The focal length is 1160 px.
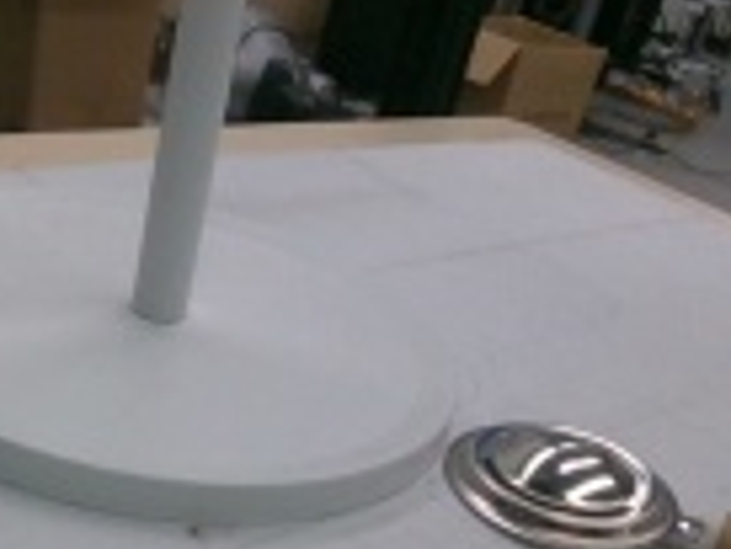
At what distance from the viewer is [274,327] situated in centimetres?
39.9

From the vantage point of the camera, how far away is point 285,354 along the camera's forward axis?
381 millimetres

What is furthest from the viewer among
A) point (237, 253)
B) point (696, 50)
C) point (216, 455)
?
point (696, 50)

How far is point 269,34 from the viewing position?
107.90 inches

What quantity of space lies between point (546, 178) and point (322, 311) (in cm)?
32.9

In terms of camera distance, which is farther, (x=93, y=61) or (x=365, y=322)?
(x=93, y=61)

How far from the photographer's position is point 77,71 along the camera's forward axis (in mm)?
2311

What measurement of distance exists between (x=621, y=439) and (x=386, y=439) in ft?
0.35

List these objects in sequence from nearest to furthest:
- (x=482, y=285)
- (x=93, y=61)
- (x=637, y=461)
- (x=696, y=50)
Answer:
(x=637, y=461)
(x=482, y=285)
(x=93, y=61)
(x=696, y=50)

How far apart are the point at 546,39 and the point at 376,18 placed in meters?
0.61

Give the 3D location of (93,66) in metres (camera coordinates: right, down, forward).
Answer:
(-0.551, -0.416, 2.326)

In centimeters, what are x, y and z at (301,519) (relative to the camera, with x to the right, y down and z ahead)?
(-1.8, 6.8, 31.4)

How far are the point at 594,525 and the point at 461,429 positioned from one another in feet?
0.20

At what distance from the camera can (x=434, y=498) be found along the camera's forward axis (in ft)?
1.13

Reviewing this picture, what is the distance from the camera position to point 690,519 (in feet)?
1.22

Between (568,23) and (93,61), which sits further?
(568,23)

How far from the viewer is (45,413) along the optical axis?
12.18 inches

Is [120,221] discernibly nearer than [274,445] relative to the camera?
No

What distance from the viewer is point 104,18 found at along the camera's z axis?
2290mm

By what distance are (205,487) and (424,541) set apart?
0.216 ft

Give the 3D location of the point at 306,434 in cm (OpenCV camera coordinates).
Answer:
(-1.8, 4.7, 33.7)

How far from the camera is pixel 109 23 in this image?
7.548ft

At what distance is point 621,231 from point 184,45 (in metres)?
0.36
